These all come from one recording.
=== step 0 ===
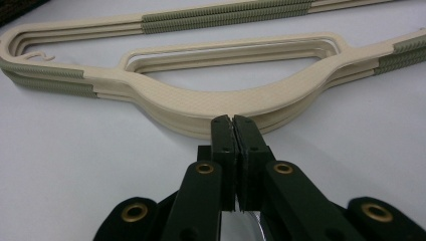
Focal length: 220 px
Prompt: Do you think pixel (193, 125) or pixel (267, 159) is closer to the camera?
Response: Pixel (267, 159)

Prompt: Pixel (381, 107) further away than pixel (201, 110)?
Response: Yep

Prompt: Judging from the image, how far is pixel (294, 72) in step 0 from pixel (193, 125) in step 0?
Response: Around 0.087 meters

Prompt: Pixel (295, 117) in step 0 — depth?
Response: Around 0.139 meters

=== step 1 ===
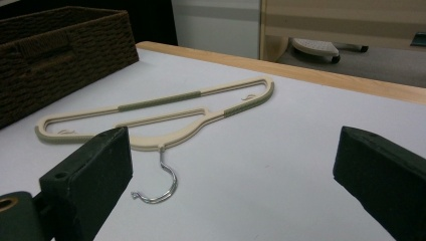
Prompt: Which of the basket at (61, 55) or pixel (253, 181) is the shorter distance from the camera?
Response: Pixel (253, 181)

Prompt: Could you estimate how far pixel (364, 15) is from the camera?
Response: Around 1.123 meters

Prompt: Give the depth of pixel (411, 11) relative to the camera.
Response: Around 1.014 meters

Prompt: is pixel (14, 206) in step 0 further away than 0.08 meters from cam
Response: Yep

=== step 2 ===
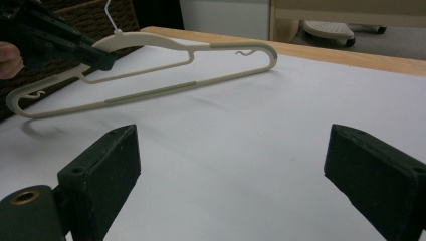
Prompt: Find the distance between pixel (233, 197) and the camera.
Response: Around 0.206 meters

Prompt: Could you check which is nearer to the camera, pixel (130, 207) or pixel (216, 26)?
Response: Pixel (130, 207)

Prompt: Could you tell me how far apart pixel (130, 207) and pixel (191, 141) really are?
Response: Around 0.098 meters

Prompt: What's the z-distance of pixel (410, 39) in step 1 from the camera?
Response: Around 1.070 meters

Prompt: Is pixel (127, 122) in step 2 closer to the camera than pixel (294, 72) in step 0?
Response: Nope

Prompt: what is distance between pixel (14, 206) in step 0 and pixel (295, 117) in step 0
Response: Around 0.183 meters

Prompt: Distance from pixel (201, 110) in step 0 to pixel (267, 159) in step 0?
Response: Around 0.046 meters

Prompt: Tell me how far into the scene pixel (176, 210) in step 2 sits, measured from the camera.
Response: Around 0.204 meters

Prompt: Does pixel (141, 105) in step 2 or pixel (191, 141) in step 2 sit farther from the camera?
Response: Pixel (141, 105) in step 2

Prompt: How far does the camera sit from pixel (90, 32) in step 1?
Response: Around 0.446 meters

